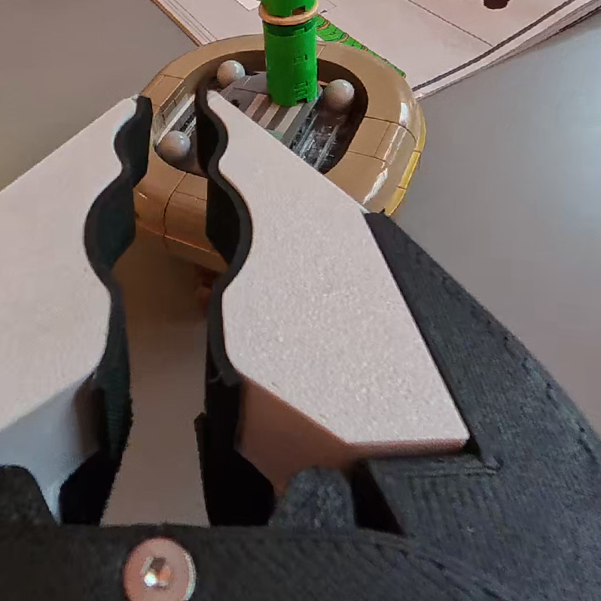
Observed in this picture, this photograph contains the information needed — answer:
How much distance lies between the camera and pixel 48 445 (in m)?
0.070

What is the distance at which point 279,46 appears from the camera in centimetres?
17.0

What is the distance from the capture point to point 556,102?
0.262 meters

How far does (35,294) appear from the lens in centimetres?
7.8

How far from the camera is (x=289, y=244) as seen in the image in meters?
0.091
